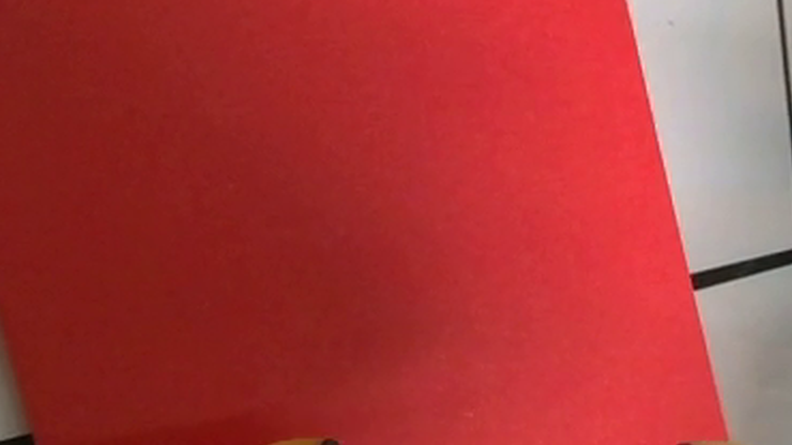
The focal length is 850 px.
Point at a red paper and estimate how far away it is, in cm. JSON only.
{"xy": [313, 172], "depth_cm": 11.0}
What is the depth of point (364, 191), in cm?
11.4
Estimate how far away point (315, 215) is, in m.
0.11
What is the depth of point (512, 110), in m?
0.13
